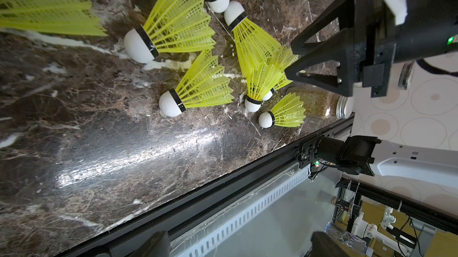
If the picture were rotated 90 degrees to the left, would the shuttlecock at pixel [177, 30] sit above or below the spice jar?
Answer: Below.
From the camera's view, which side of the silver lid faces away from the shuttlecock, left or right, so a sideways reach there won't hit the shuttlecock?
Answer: Right.
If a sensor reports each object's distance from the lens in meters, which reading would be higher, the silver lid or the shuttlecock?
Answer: The silver lid.
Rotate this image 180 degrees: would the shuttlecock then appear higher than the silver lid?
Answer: No.
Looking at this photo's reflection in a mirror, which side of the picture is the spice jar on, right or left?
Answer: Left.
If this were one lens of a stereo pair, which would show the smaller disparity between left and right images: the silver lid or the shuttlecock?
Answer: The silver lid.
